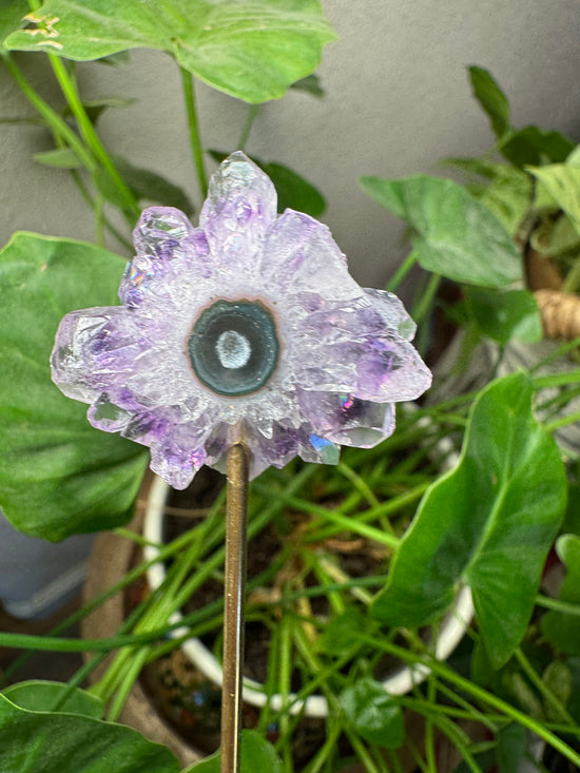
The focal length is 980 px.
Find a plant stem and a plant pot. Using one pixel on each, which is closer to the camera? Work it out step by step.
Plant stem: pixel (92, 132), depth ≈ 42.1 cm
Plant pot: pixel (257, 690), depth ≈ 49.9 cm
Depths: 42.1 < 49.9
Closer to the camera: plant stem
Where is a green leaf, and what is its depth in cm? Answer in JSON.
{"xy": [485, 523], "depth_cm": 40.6}
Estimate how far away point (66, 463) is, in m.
0.400
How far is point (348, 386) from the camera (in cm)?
30.4
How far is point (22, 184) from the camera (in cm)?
49.0
